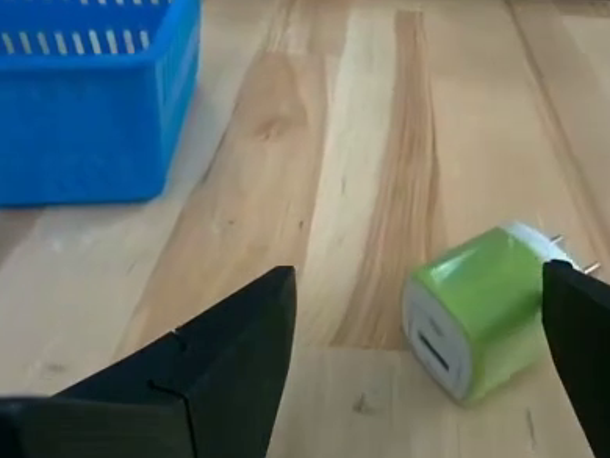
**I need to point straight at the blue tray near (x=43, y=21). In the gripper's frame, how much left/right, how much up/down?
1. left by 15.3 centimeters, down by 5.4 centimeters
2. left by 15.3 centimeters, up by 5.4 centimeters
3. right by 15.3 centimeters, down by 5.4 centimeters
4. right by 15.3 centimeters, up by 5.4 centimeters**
2

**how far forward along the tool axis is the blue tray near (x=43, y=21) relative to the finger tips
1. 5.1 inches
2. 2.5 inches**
1

